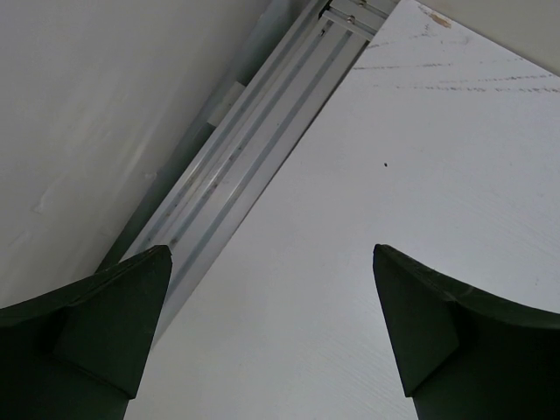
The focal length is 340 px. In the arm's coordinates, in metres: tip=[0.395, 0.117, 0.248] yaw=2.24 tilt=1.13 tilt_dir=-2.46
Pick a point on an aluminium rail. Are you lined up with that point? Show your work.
Aluminium rail: at (237, 167)
Spot straight below the gripper: (280, 280)
Offset right in the picture ≈ -0.052 m
Offset up in the picture ≈ 0.136 m
Picture right, in the arm's axes = (cos(yaw), sin(yaw)) = (cos(2.24), sin(2.24)) = (-0.620, 0.784)
Picture up, in the arm's axes = (-sin(yaw), cos(yaw)) = (-0.784, -0.620)
Move = offset right · picture right + offset up · picture up = -0.052 · (-0.620, 0.784) + 0.136 · (-0.784, -0.620) = (-0.074, -0.125) m
New position = tip + move = (0.395, 0.117) + (-0.074, -0.125) = (0.321, -0.008) m
Distance to move = √((-0.074)² + (-0.125)²) = 0.145 m
Lined up (within 0.02 m)? 0.145 ≥ 0.02, so no
